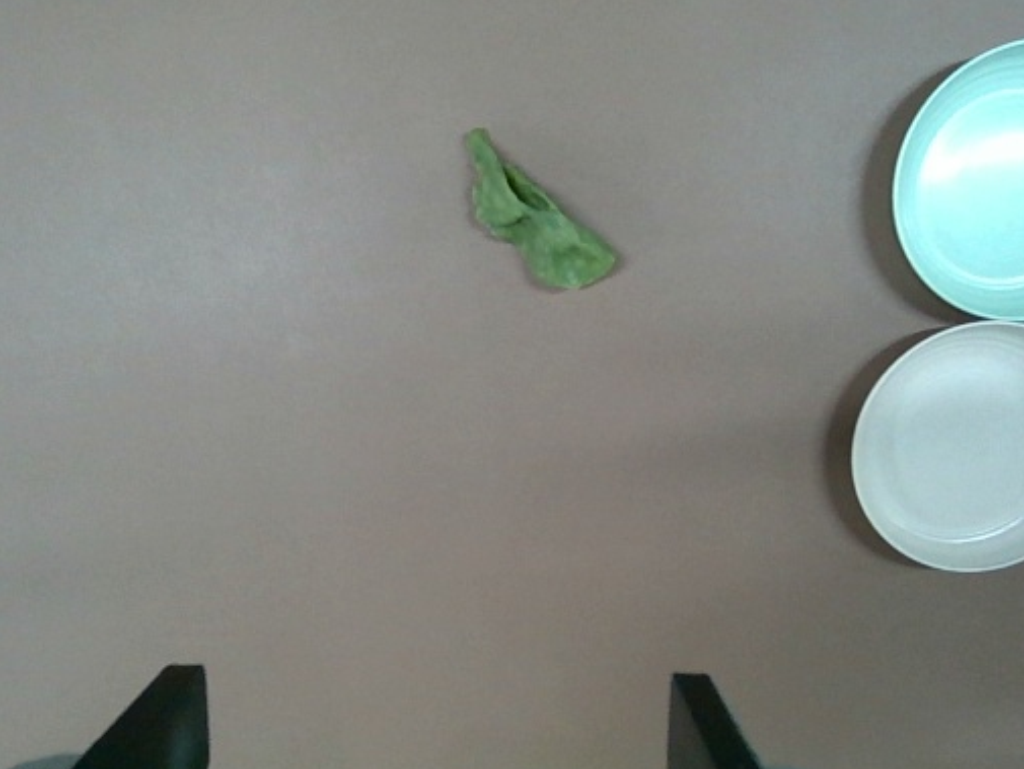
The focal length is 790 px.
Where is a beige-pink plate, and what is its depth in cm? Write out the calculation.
Pixel: (984, 447)
Opposite edges: (982, 323), (982, 571)
Size in the image = 571 - 323 = 248 px
True size ≈ 19.6 cm
Distance = focal length × true size / size in the image = 790 × 19.6 / 248 = 62.4 cm
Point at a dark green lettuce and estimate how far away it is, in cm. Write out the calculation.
Pixel: (536, 240)
Opposite edges: (504, 241), (547, 195)
Size in the image = √((547 - 504)² + (241 - 195)²) = 63 px
True size ≈ 4.7 cm
Distance = focal length × true size / size in the image = 790 × 4.7 / 63 = 58.9 cm
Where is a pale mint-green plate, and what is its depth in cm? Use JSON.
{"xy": [1020, 173], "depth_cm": 57.8}
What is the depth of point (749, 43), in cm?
57.1
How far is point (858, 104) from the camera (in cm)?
57.8
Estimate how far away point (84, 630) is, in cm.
66.3
